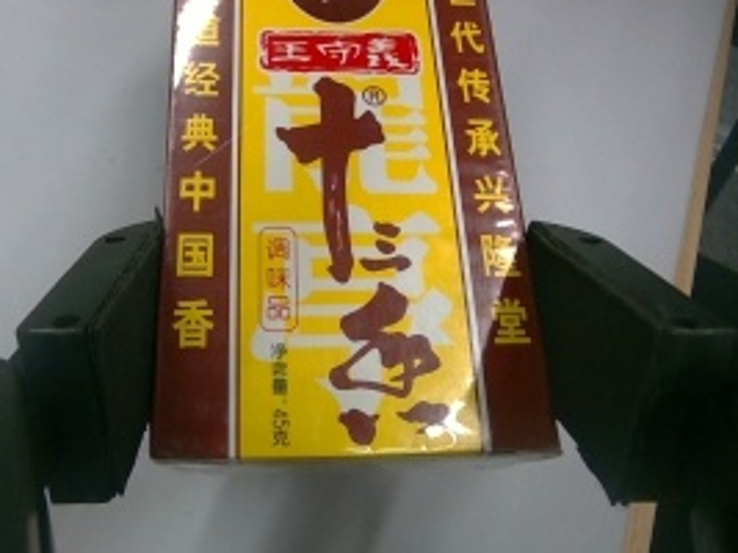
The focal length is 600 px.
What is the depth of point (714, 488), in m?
0.06
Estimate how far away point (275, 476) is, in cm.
13.0
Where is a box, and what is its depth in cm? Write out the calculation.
Position in the image: (349, 341)
Edge pixels: (167, 211), (518, 211)
Apparent size = 518 - 167 = 351 px
Physical size ≈ 5.2 cm
Depth = focal length * physical size / apparent size = 600 * 5.2 / 351 = 8.9 cm
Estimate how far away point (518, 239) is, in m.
0.09
